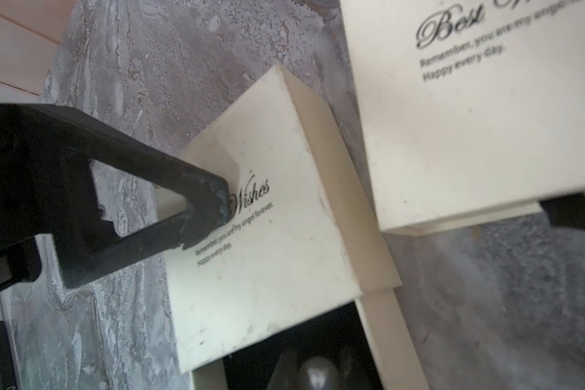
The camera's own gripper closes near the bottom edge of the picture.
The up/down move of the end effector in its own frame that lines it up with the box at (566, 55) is 8.3 cm up.
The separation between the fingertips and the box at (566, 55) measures 9.8 cm.
